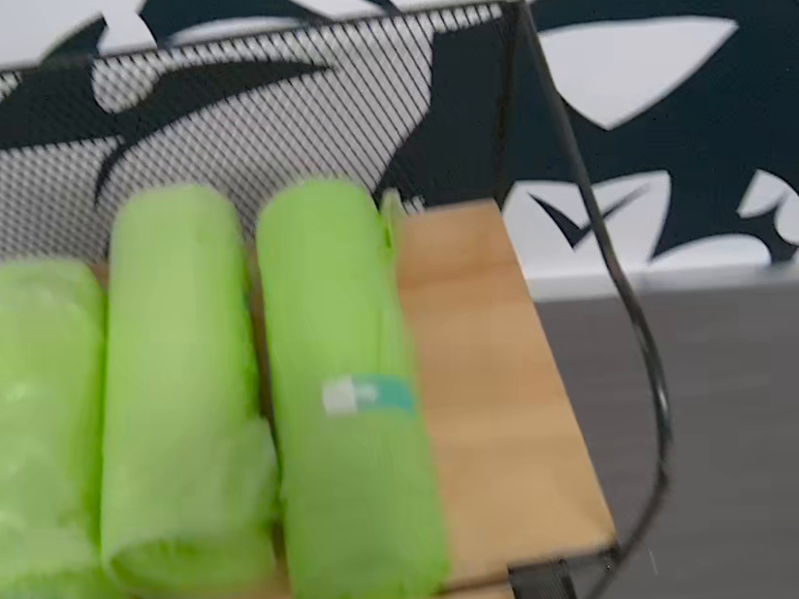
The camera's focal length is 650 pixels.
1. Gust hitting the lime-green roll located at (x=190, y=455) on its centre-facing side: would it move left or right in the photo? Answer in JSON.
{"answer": "left"}
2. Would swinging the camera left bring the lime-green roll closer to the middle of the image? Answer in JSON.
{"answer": "yes"}
